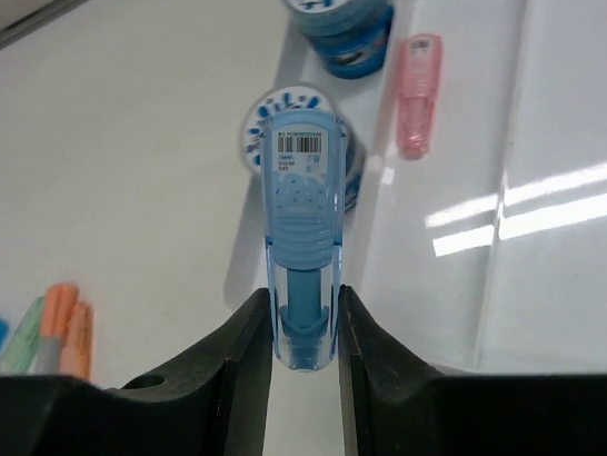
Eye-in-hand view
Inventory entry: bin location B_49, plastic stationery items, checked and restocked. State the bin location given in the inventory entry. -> The bin location is B_49.
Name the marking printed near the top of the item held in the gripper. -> A barcode
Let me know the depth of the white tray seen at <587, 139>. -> The depth is 252 mm.
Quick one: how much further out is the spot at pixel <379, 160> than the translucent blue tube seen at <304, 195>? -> The spot at pixel <379, 160> is 165 mm farther back.
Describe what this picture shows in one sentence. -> A black gripper holds a translucent blue plastic item with a barcode above a pale surface, with a white tray, a pink item, blue round containers and some orange and green items around it.
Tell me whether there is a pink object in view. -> Yes, there is.
